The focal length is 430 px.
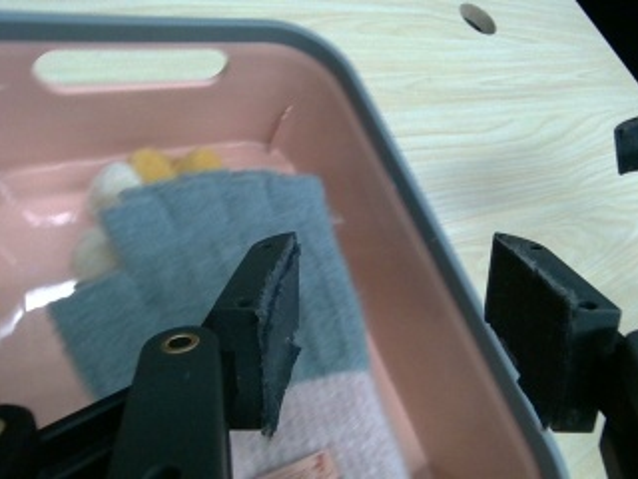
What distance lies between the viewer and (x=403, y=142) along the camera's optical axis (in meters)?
0.346

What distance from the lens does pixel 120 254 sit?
17.9 centimetres

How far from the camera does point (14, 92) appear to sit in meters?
0.200

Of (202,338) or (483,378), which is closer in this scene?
(202,338)

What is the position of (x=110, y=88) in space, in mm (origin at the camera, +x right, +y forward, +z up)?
(-99, 216, 72)

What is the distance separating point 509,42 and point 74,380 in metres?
0.514

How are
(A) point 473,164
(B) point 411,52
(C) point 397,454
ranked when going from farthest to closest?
1. (B) point 411,52
2. (A) point 473,164
3. (C) point 397,454

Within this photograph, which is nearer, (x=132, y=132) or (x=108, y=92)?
(x=108, y=92)

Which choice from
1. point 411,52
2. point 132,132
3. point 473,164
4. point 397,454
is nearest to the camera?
point 397,454

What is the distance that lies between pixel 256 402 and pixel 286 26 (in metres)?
0.199

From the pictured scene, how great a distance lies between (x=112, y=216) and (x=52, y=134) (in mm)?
75

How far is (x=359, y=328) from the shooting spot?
174mm

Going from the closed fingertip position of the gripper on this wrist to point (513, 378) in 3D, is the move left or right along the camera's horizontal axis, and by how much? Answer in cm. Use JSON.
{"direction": "right", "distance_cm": 6.2}

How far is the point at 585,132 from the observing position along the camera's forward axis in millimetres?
449

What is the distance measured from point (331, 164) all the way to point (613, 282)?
283 mm

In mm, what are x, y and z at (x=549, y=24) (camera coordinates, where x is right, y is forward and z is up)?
(298, 532, 277)

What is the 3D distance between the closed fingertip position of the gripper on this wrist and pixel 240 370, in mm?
52

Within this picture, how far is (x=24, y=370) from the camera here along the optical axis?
0.202 m

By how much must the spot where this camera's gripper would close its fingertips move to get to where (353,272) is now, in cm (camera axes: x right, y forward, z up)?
(0.2, 14.9, -1.2)

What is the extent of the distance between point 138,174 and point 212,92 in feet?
0.195

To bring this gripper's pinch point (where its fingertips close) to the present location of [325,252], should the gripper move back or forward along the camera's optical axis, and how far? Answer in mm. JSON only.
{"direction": "forward", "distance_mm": 78}

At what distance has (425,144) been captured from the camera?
354 millimetres

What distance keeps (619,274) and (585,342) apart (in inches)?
14.83

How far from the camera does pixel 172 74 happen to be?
0.306 meters

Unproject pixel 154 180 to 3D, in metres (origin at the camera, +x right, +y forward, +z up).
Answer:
(-0.082, 0.225, 0.030)

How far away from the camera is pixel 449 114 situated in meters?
0.383

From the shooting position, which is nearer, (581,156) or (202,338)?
(202,338)
